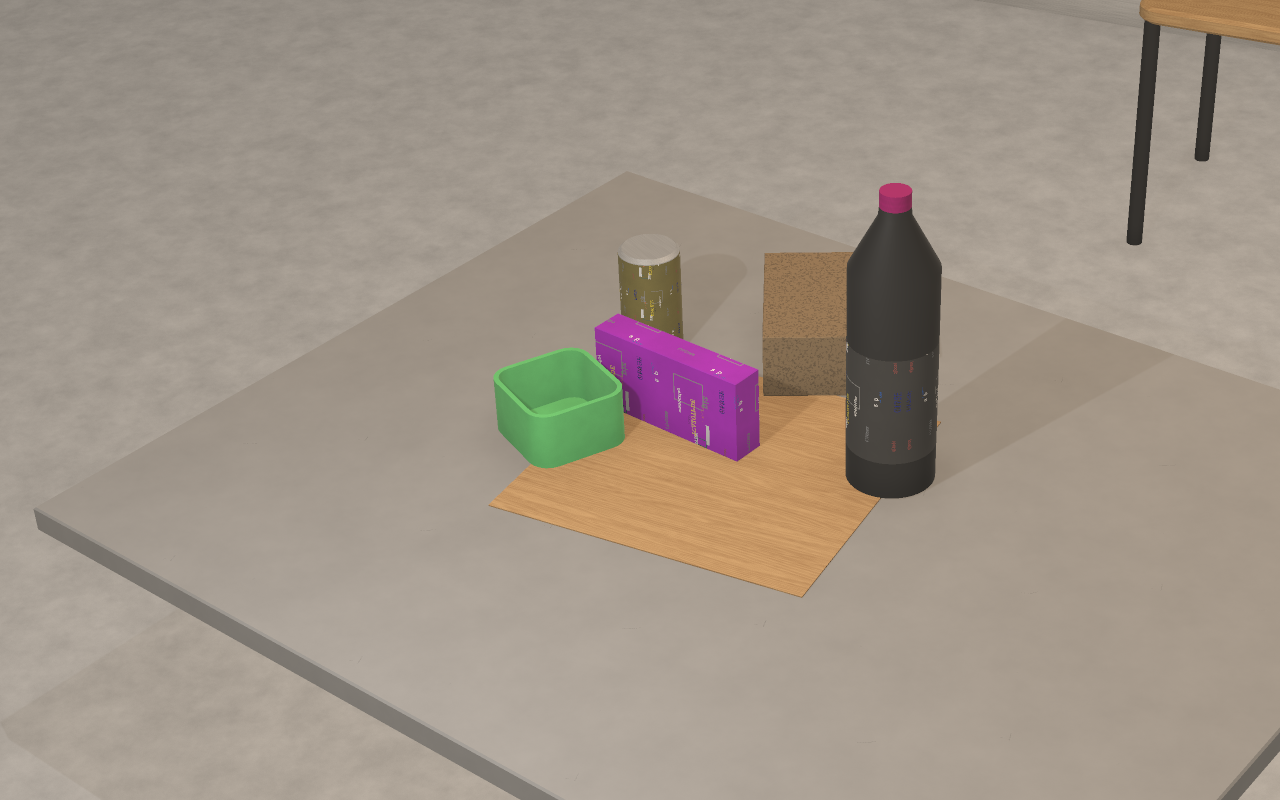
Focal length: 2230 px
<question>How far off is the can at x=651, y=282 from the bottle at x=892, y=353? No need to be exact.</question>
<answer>approximately 36 cm</answer>
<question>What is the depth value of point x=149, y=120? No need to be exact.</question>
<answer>approximately 471 cm</answer>
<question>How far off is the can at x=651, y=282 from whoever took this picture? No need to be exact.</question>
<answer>approximately 235 cm</answer>
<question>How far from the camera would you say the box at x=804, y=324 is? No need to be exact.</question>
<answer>approximately 231 cm</answer>
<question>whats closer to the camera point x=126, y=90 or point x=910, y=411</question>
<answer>point x=910, y=411</answer>
